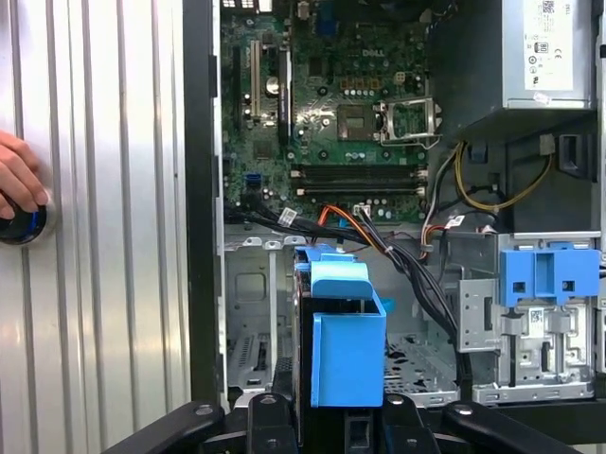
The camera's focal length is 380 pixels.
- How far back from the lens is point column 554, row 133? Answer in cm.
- 36.9 cm
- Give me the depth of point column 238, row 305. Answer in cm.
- 45.4 cm
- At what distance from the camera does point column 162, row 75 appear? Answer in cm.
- 44.9 cm
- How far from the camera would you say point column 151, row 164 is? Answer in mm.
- 449 mm
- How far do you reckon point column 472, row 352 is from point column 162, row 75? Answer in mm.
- 445 mm
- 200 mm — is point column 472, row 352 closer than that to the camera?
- no
